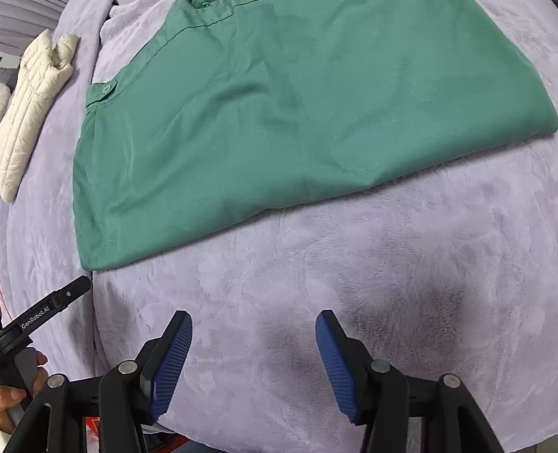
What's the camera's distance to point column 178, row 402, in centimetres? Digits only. 20.8
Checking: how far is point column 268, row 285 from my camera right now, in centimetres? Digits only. 18.5
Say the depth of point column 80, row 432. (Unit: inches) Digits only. 1.7
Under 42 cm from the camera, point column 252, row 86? Yes.
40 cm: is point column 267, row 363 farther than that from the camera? No.
